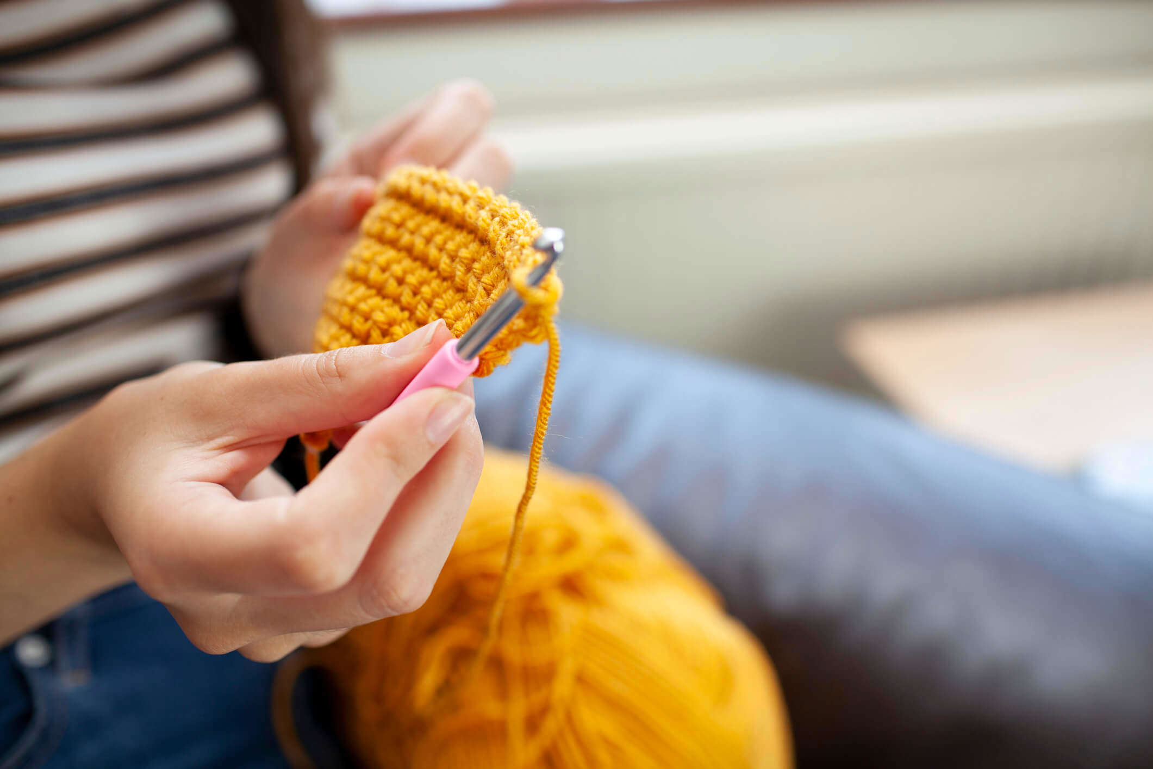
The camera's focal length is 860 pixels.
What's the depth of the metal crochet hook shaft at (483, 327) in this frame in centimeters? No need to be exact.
20 cm.
